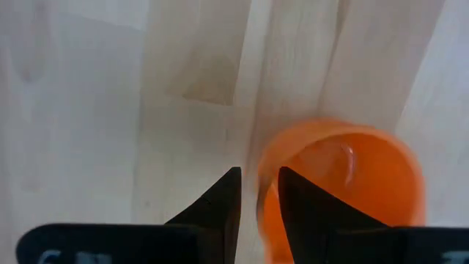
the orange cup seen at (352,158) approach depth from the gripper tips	0.021 m
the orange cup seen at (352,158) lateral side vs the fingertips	right
